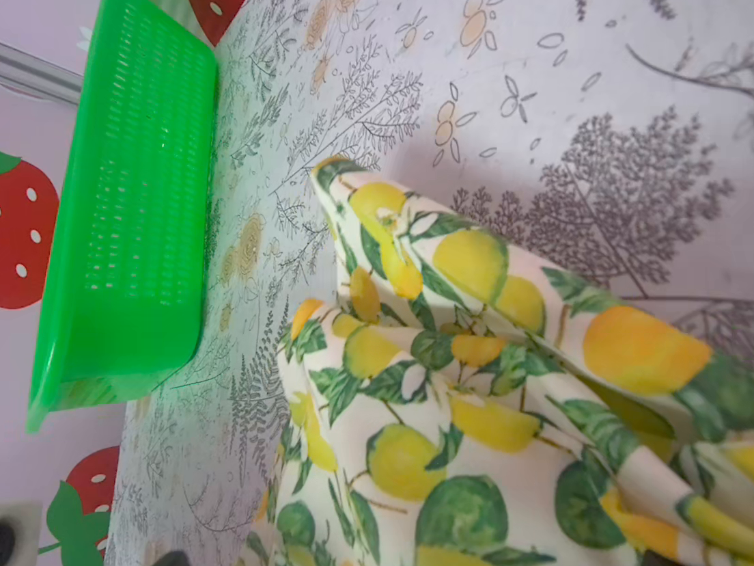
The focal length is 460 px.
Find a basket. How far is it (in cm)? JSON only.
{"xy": [122, 291], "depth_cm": 33.2}
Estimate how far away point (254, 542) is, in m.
0.208
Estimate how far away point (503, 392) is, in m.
0.120
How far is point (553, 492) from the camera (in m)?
0.105
